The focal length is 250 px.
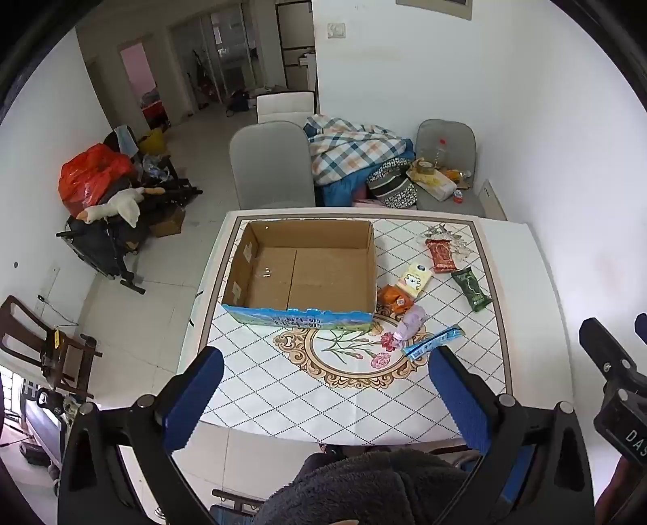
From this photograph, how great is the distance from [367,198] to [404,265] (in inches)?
31.09

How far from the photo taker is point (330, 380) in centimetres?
51.8

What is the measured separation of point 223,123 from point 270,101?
92.80 inches

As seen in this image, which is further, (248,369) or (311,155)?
(311,155)

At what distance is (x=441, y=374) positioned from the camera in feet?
0.330

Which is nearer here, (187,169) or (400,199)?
(400,199)

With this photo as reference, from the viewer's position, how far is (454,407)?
8.6cm

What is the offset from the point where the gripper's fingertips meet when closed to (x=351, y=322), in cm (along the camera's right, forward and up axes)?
(5.5, 39.1, -6.8)

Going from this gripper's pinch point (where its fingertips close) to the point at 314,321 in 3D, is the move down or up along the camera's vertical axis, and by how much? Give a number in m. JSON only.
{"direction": "down", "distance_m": 0.066}

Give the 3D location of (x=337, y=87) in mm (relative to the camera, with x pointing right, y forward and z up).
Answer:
(63, 1046, 1004)

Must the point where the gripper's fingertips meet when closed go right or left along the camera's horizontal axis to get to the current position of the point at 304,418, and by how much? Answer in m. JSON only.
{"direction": "left", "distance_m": 0.046}

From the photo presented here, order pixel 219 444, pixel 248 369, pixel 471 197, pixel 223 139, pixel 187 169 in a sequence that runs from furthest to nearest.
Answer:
pixel 223 139 > pixel 187 169 > pixel 471 197 > pixel 219 444 > pixel 248 369

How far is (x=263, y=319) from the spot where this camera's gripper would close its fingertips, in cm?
44.0

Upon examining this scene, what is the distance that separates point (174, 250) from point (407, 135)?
1830 millimetres

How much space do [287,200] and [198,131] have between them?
304.5 cm

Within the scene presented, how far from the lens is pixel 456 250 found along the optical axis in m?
0.681

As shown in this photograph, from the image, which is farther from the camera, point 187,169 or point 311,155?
point 187,169

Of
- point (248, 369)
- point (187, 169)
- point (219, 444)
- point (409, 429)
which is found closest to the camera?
point (409, 429)

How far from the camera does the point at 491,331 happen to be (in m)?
0.540

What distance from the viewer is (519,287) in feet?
1.956

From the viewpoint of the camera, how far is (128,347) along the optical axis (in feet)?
4.162

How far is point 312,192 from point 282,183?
6.10 inches

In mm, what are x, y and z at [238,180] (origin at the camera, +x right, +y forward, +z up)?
(-426, 1097, 459)

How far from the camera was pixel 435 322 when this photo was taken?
0.571 meters

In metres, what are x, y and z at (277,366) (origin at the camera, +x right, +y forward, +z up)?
(-0.112, 0.539, -0.214)

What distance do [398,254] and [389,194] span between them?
68.4 centimetres

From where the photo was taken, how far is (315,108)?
4.245 ft
